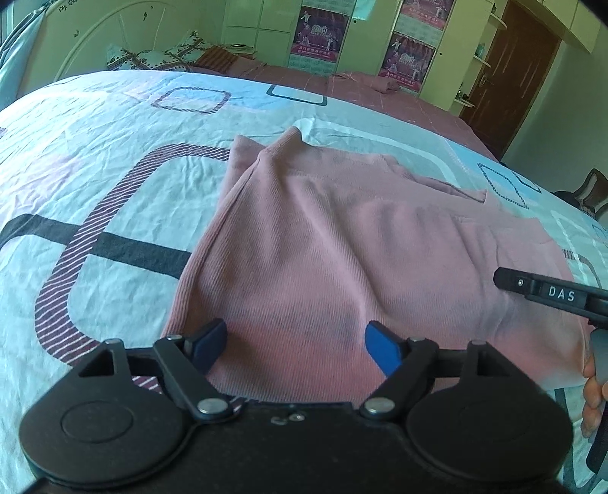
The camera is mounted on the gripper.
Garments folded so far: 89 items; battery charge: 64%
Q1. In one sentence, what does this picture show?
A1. A pink garment lies on a light blue patterned sheet in a bedroom, in front of black grippers with blue tips.

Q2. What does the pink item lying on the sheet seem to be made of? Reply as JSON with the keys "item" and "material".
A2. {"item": "pink garment", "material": "ribbed knit fabric"}

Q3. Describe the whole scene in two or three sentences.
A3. A pink ribbed garment is spread out on a light blue patterned sheet, with black gripper hardware with blue-tipped jaws in the foreground. At the right, a hand holds a dark device marked "DAS". Behind are pale green cabinets with posters, a reddish-pink covered surface with cushions, and a brown door.

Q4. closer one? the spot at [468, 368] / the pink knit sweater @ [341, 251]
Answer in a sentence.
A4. When the spot at [468, 368] and the pink knit sweater @ [341, 251] are compared by distance to the camera, the closer is the spot at [468, 368].

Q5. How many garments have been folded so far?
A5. 89 items

